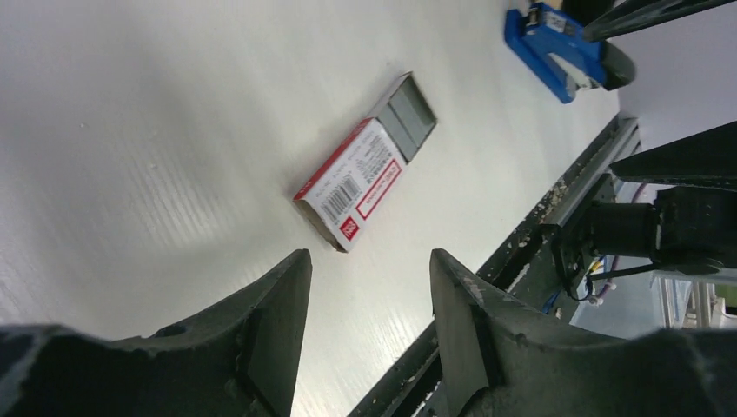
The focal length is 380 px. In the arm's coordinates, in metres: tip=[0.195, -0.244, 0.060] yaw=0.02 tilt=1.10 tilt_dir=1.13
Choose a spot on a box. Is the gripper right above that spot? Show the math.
Box: at (344, 193)
Going straight down, the gripper lands at: (298, 250)
Offset right in the image ~ 0.020 m
Offset up in the image ~ 0.029 m
Image right, in the arm's axes = (cos(yaw), sin(yaw)) = (cos(0.02), sin(0.02)) = (1.000, 0.020)
Image up, in the arm's axes = (-sin(yaw), cos(yaw)) = (-0.020, 1.000)
Move = offset right * image right + offset up * image up = 0.020 * (1.000, 0.020) + 0.029 * (-0.020, 1.000) = (0.019, 0.029) m
New position = tip + move = (0.195, -0.244) + (0.019, 0.029) = (0.214, -0.215) m
Distance to move = sqrt(0.019**2 + 0.029**2) = 0.035 m
Lined up (within 0.02 m)? 0.035 >= 0.02, so no
